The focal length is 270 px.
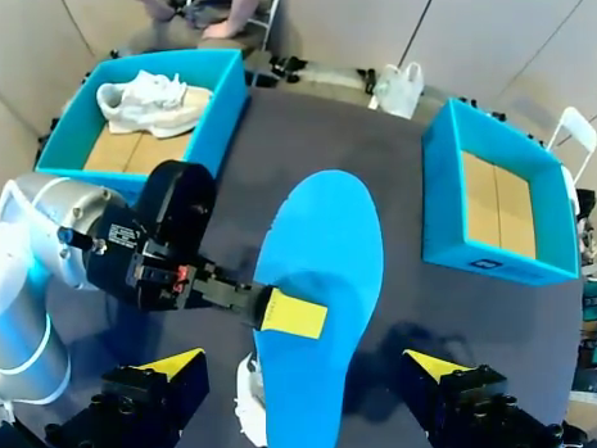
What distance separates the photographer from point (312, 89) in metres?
1.611

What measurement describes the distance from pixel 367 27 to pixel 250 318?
1.654m

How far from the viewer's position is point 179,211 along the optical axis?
174 mm

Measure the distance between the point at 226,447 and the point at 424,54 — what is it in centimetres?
197.4

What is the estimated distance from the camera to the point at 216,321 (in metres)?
0.413

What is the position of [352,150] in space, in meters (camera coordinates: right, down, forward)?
(0.108, -0.151, 0.531)

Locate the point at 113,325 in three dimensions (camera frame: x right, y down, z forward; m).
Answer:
(-0.350, 0.177, 0.394)

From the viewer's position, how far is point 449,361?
40.7cm

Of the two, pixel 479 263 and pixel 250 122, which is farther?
pixel 250 122

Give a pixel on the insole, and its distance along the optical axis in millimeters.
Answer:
(319,236), 188 millimeters

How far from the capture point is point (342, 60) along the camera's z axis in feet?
4.977

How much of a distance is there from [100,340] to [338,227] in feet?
1.639

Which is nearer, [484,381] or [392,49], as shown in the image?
[484,381]

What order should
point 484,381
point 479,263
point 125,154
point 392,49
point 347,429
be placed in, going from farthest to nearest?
point 392,49 → point 125,154 → point 479,263 → point 347,429 → point 484,381

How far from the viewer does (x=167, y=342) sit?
39.5cm

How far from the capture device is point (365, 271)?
0.181 meters

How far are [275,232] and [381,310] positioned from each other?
32.6 cm

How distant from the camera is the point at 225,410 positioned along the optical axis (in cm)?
36.4
